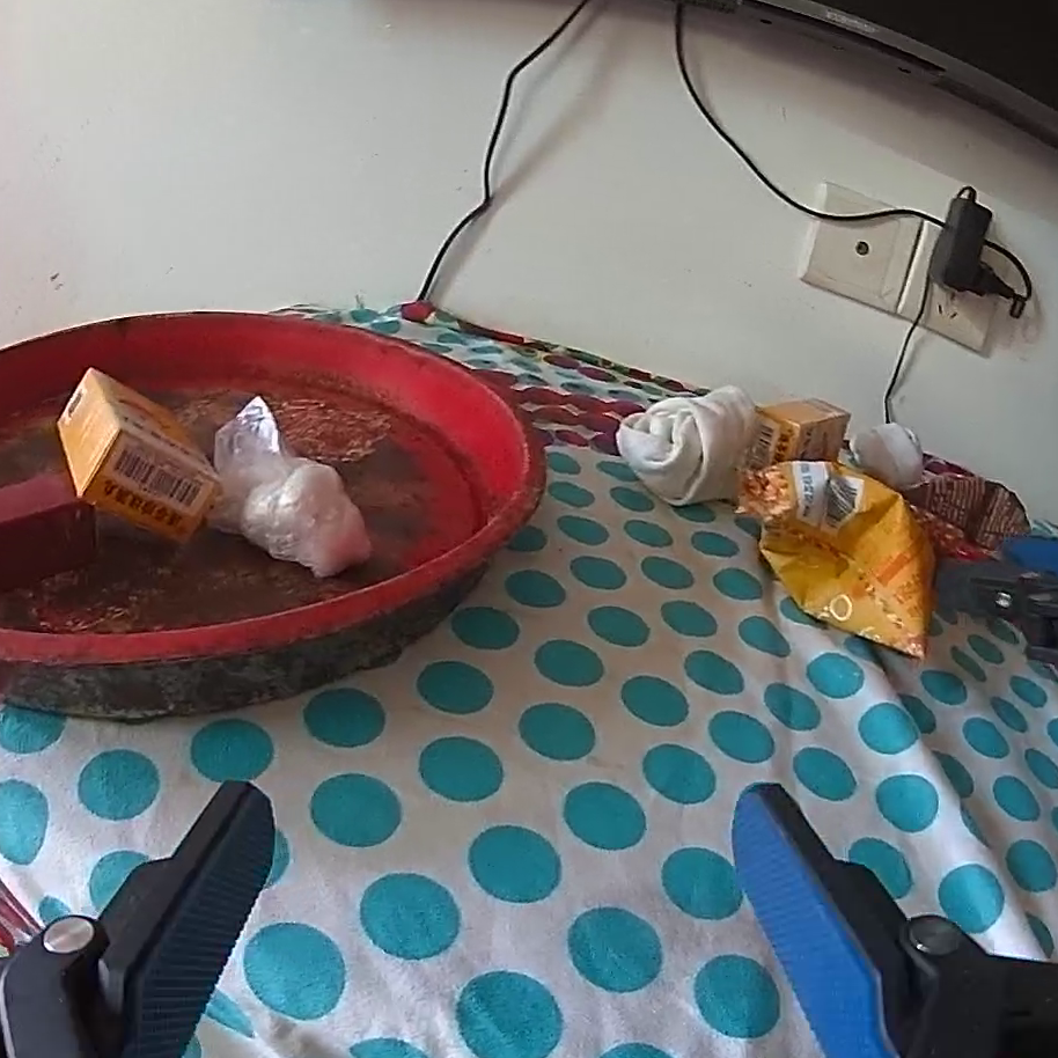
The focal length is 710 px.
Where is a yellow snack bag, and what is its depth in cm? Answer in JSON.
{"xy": [847, 545], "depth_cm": 28.5}
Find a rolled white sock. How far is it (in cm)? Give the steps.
Pixel: (688, 439)
Opposite edges: (680, 396), (703, 503)
Apparent size = √((703 - 680)² + (503 - 396)²) = 109 px
Physical size ≈ 5.6 cm
Depth = focal length · physical size / apparent size = 710 · 5.6 / 109 = 36.5 cm
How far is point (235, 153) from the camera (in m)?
0.522
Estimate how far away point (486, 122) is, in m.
0.473
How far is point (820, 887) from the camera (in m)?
0.083
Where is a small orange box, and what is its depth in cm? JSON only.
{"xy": [803, 430], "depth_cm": 37.2}
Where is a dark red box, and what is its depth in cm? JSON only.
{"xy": [14, 533], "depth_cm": 21.1}
